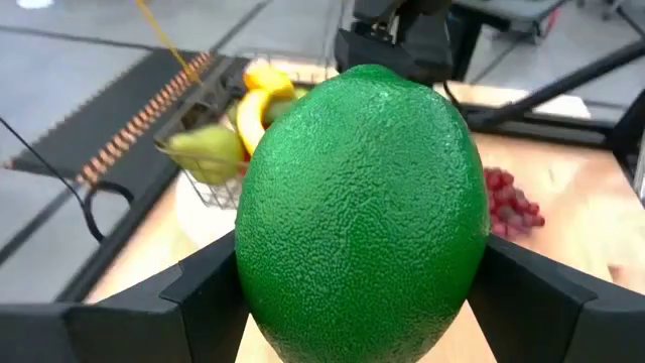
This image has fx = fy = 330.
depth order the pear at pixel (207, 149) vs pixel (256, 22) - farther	Pixel (256, 22).
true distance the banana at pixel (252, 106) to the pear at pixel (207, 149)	9.1 centimetres.
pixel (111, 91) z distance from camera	230.0 centimetres.
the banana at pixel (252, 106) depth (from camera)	44.7 centimetres.
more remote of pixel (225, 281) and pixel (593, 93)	Pixel (593, 93).
